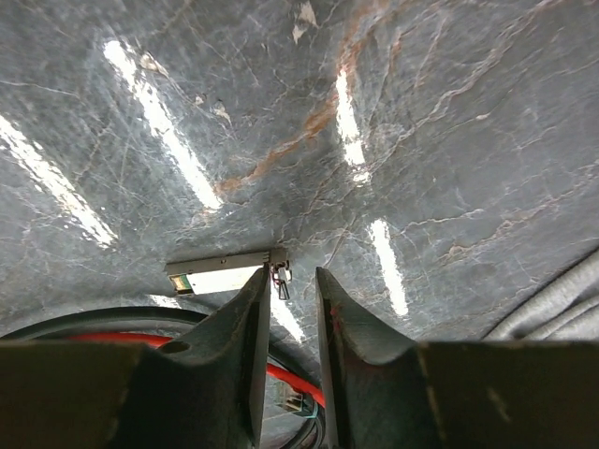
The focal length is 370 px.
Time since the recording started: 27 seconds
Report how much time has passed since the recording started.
27 seconds have passed since the recording started.

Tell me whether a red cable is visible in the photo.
Yes, it is.

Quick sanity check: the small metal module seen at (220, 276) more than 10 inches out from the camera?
no

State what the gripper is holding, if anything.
Nothing between its fingers.

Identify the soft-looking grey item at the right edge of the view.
A piece of grey fabric.

